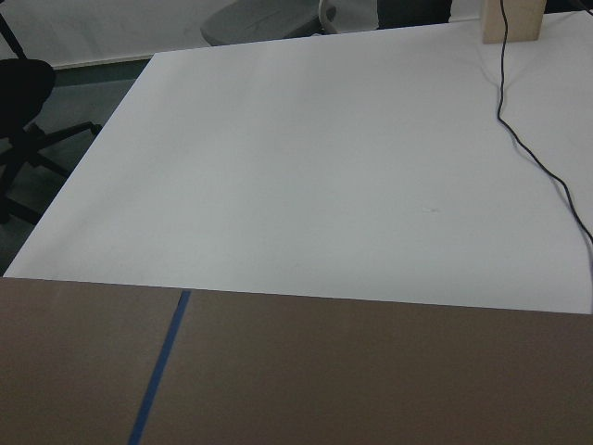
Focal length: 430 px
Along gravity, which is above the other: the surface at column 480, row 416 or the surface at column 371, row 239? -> the surface at column 480, row 416
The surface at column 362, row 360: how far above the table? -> 6.0 cm
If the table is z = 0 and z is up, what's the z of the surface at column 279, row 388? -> 6.4 cm
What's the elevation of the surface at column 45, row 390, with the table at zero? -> 7.0 cm
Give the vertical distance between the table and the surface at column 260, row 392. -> 6.6 cm
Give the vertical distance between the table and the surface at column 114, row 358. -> 7.3 cm
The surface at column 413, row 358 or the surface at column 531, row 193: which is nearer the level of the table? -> the surface at column 531, row 193
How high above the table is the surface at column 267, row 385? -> 6.6 cm
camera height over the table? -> 40.4 cm
